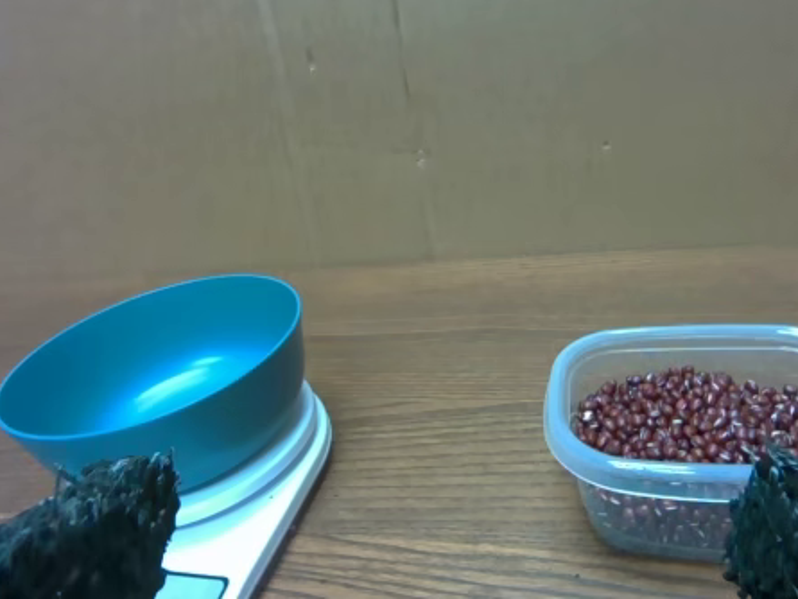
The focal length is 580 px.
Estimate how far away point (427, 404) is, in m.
0.42
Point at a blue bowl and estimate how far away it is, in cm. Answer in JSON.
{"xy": [171, 373], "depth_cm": 40.8}
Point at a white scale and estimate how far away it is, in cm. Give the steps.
Location: (239, 512)
Edges: (216, 480), (293, 526)
Size in pixels = √((293 - 216)² + (526 - 480)²) = 90 px
Physical size ≈ 4.9 cm
Depth = focal length × physical size / size in pixels = 580 × 4.9 / 90 = 31.6 cm
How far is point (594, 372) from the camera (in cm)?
33.6
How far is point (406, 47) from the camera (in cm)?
56.9
